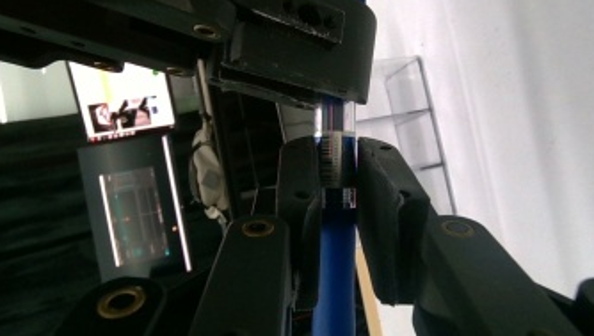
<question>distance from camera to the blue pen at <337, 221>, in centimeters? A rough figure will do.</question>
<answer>10 cm</answer>
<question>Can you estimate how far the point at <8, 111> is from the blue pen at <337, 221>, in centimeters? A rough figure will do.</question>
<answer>260 cm</answer>
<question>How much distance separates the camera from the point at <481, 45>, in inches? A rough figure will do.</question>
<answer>9 in</answer>
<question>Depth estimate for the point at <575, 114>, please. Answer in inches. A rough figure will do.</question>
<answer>7 in</answer>
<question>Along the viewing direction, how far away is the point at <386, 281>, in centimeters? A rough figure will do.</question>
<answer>8 cm</answer>
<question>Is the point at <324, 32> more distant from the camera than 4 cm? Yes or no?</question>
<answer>Yes</answer>
